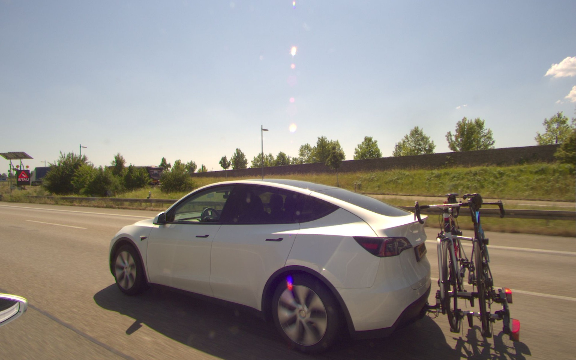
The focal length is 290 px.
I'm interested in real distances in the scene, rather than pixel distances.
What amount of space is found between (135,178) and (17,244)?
1071 inches

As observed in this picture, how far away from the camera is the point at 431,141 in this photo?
5869cm

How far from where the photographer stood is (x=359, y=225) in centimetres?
265

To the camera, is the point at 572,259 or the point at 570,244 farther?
the point at 570,244

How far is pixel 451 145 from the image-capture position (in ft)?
112

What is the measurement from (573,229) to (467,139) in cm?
2760

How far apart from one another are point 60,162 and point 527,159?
177ft

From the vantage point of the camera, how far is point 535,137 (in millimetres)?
48136

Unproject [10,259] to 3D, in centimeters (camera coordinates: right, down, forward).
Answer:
(-606, 155, 641)

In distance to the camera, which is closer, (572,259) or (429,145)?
(572,259)

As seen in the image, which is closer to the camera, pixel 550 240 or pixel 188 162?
pixel 550 240

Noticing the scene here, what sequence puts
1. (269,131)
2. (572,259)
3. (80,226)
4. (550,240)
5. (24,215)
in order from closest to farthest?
(572,259), (550,240), (80,226), (24,215), (269,131)

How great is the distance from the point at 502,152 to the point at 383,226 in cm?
3503

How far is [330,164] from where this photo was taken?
122 feet

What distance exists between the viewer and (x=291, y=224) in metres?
2.88

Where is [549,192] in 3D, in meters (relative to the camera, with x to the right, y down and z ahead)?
(21.40, 0.58, 24.11)

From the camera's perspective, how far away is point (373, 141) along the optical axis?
6820 cm

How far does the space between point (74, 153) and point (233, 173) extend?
89.8 ft

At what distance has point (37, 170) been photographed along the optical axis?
62232 millimetres

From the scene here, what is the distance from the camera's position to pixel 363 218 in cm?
264

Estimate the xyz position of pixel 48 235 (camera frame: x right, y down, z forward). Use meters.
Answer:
(-7.89, 1.58, 9.68)

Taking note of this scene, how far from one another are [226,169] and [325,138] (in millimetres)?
17647

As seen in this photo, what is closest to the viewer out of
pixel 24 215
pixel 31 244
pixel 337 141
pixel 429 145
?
pixel 31 244
